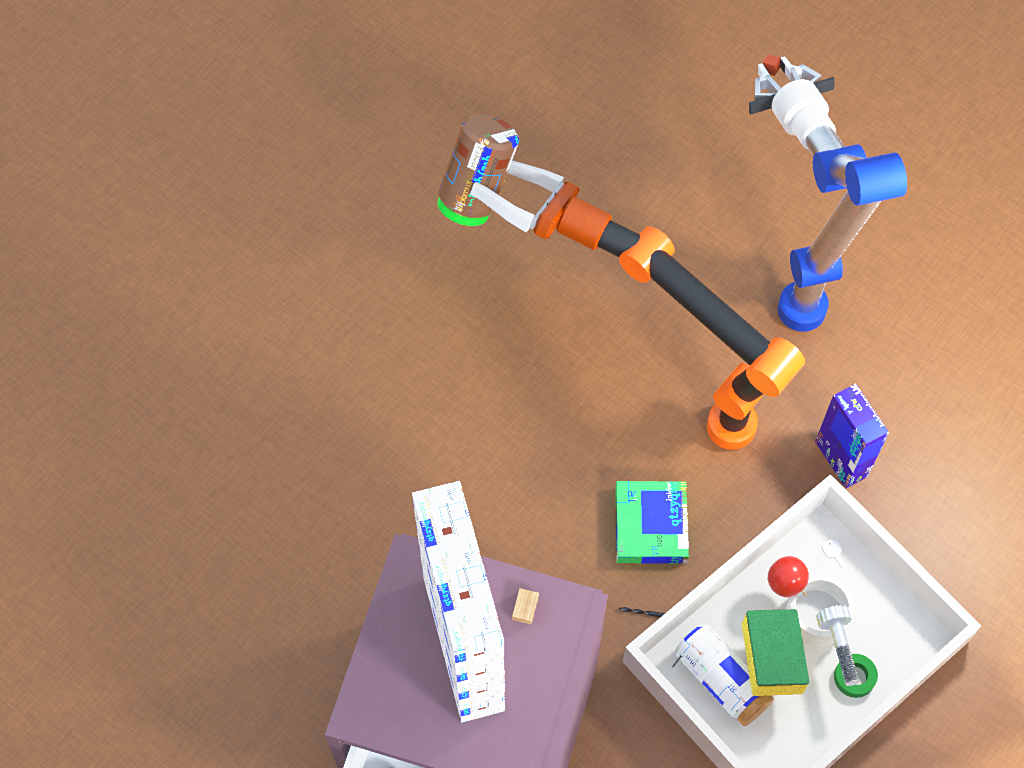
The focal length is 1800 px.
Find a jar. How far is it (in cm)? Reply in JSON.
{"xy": [722, 673], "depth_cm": 250.5}
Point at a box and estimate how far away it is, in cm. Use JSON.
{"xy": [651, 522], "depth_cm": 263.5}
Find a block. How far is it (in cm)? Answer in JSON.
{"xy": [525, 606], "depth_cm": 226.0}
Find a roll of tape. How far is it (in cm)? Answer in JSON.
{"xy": [834, 591], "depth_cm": 259.8}
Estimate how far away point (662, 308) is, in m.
2.818
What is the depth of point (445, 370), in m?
2.773
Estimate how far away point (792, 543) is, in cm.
265.1
